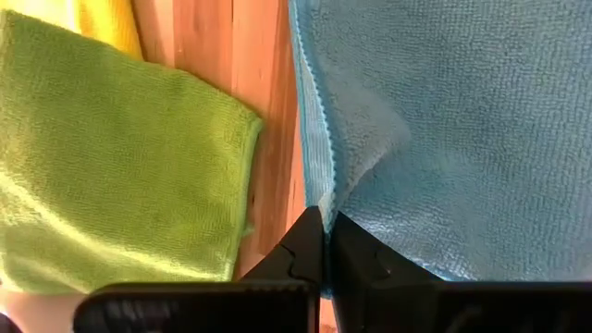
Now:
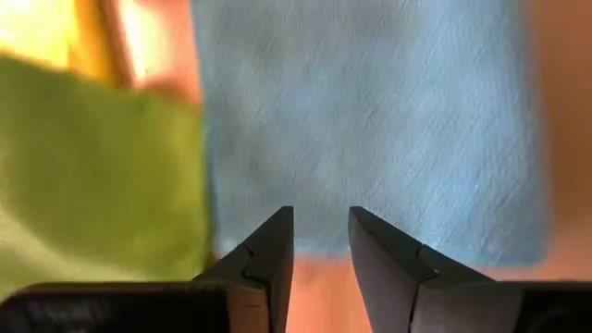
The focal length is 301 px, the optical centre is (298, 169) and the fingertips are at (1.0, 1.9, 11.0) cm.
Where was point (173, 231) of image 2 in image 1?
[208, 220]
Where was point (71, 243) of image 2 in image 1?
[102, 228]
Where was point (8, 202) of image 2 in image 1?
[32, 183]
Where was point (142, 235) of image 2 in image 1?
[177, 224]
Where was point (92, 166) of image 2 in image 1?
[124, 150]
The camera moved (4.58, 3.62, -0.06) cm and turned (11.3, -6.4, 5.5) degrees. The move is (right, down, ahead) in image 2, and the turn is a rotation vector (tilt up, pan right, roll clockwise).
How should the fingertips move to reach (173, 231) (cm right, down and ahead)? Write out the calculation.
Match in image 1: (208, 220)
Lens distortion: small
Without the rotation = (208, 220) rotated by (-11.3, 6.4, -5.5) degrees = (248, 289)
Shift in x = 248 - 173 = 75 px
Pixels from centre = 248 - 298 = -50 px
Depth = (focal length * move right - pixels from centre * move ahead) / shift = (301 * 4.58 - (-50) * (-0.06)) / 75 = (1378.58 - 3) / 75 = 1375.58 / 75 = 18.3 cm
Right of the camera = (x - centre x) * depth / focal length = (173 - 298) * 18.3 / 301 = -7.6 cm
Down from the camera = (y - centre y) * depth / focal length = (231 - 169) * 18.3 / 301 = 3.8 cm
Offset = (right, down, depth) - fingertips = (-7.6, 3.8, 18.3) - (1.0, 1.9, 11.0) = (-8.6, 1.9, 7.3) cm
Between the fingers? no
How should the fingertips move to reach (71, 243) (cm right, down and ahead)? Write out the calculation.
Match in image 1: (102, 228)
Lens distortion: small
Without the rotation = (102, 228) rotated by (-11.3, 6.4, -5.5) degrees = (145, 304)
Shift in x = 145 - 71 = 74 px
Pixels from centre = 145 - 298 = -153 px
Depth = (focal length * move right - pixels from centre * move ahead) / shift = (301 * 4.58 - (-153) * (-0.06)) / 74 = (1378.58 - 9.18) / 74 = 1369.4 / 74 = 18.5 cm
Right of the camera ≈ -14.2 cm
Down from the camera ≈ 4.7 cm
Offset = (right, down, depth) - fingertips = (-14.2, 4.7, 18.5) - (1.0, 1.9, 11.0) = (-15.2, 2.8, 7.5) cm
Between the fingers? no
